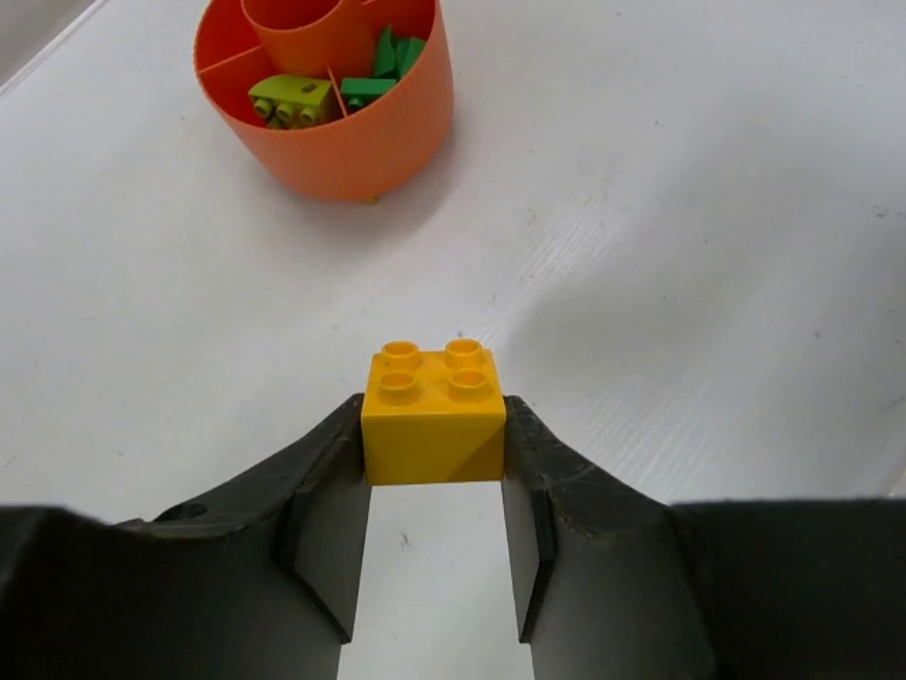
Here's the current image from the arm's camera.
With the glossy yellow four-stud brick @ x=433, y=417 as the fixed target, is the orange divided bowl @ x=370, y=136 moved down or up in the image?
down
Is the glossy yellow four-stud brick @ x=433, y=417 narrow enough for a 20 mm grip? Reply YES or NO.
NO
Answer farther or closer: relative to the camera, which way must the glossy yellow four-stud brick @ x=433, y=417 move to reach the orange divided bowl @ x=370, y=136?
farther
